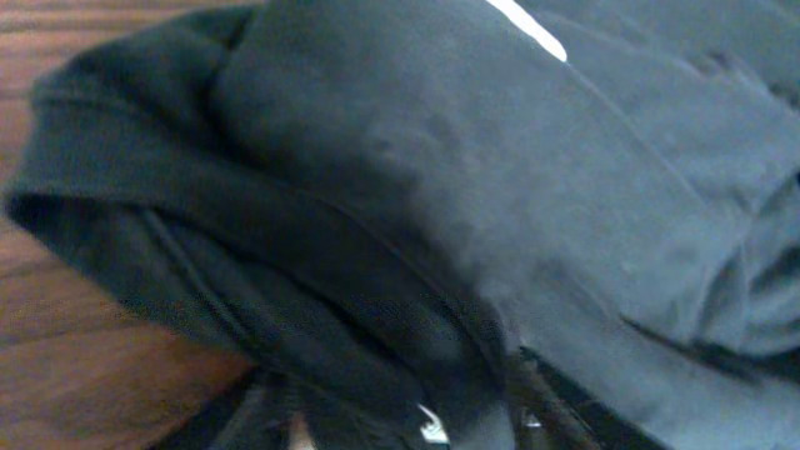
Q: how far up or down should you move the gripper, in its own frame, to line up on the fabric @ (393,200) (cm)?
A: Go 3 cm up.
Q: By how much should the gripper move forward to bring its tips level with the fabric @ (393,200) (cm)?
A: 4 cm along the approach axis.
